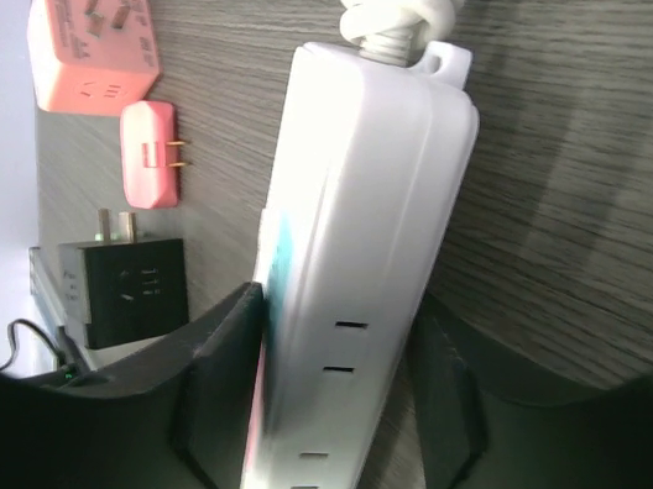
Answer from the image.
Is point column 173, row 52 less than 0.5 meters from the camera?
Yes

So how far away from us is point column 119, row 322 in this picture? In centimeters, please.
27.9 centimeters

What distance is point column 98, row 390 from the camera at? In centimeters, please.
6.8 centimeters

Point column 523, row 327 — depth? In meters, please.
0.130 meters

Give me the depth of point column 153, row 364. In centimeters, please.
8.4 centimeters

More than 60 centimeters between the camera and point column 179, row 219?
No

